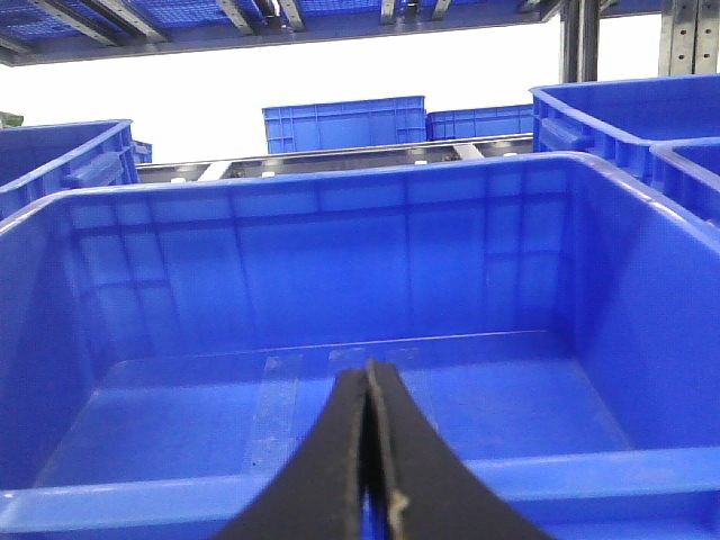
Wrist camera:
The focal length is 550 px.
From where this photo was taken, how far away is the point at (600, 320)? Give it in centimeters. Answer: 41 centimeters
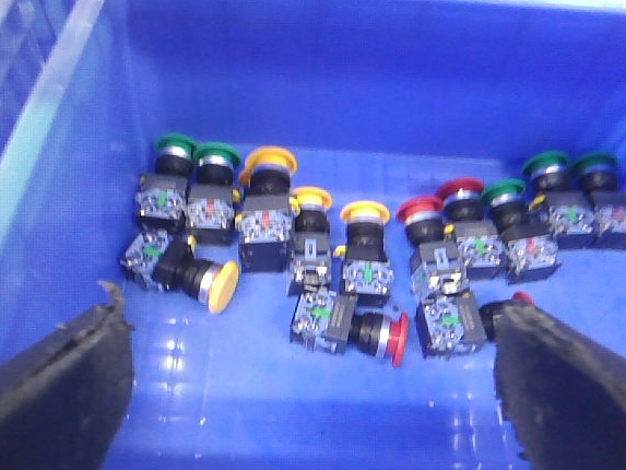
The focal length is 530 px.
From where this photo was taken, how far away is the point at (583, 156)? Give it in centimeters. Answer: 45 centimeters
